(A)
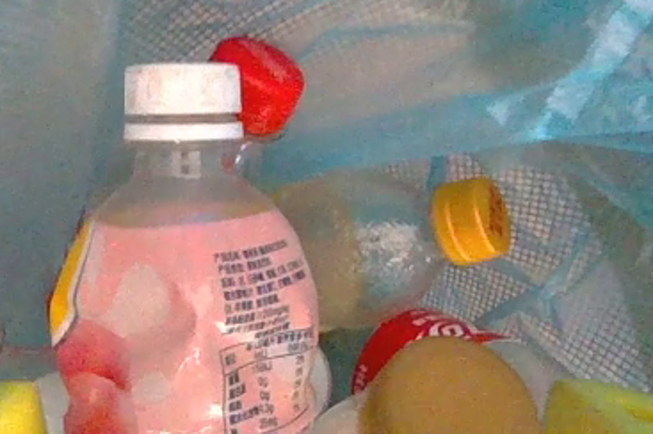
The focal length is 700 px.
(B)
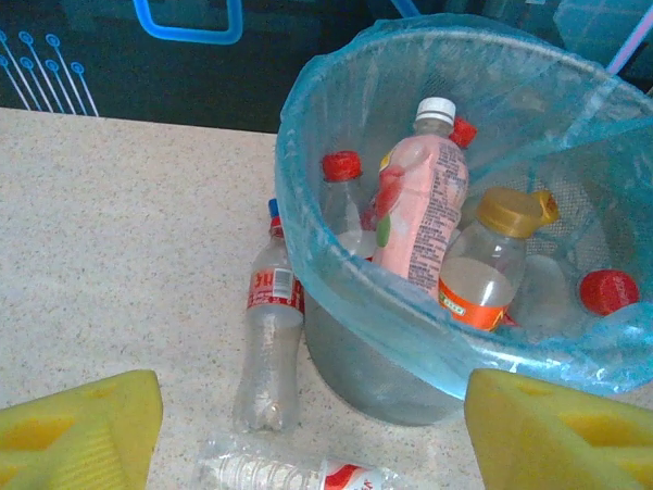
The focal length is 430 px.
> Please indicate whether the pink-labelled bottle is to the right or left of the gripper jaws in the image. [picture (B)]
right
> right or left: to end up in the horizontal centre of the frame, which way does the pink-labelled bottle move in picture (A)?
right
